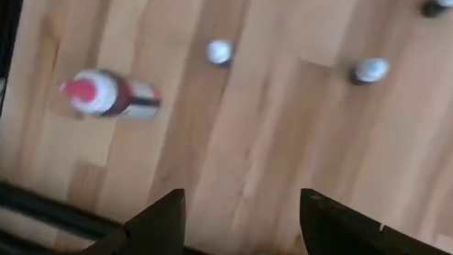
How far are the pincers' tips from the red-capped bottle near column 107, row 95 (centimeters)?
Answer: 13.7 cm
